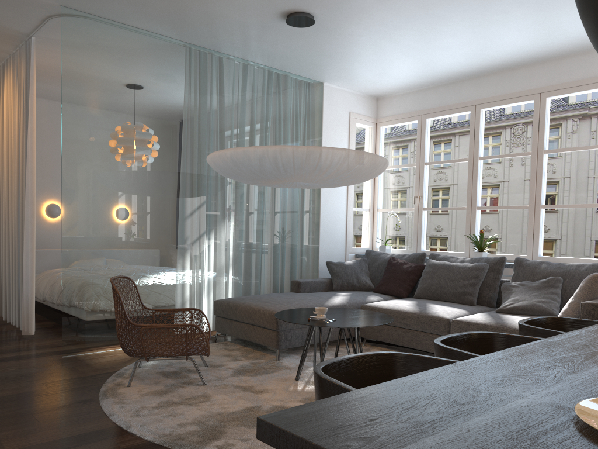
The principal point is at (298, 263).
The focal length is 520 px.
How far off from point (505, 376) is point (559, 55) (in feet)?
15.0

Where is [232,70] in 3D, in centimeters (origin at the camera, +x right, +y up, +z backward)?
(-66, 191, -512)

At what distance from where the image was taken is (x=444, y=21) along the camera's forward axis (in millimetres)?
4185

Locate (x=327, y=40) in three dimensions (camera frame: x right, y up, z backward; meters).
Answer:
(0.26, 2.00, -4.63)

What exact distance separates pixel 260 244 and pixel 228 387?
2.26 metres

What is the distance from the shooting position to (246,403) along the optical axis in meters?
3.16

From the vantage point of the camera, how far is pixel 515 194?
2342 inches

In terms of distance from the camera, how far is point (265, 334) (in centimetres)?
433

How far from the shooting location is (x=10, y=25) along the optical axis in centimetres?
447

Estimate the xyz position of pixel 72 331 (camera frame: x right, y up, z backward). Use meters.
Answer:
(-1.86, -0.56, -4.24)

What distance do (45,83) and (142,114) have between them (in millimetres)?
2560

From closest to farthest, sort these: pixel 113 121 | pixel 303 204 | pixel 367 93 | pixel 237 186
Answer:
pixel 113 121 < pixel 237 186 < pixel 303 204 < pixel 367 93

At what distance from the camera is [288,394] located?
3347 mm

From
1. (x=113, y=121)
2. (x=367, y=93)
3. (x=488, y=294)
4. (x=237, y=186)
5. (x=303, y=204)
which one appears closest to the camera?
(x=113, y=121)

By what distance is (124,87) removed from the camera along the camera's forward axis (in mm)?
4410

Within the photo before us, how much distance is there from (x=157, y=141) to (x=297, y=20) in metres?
1.60

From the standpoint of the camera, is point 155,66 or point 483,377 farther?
point 155,66

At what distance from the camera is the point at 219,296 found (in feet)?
17.0

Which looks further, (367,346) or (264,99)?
(264,99)

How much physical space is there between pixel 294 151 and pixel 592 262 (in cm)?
307

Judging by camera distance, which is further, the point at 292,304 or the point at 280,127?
the point at 280,127

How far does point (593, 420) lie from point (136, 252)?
4092 millimetres

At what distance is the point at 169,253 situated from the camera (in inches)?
188
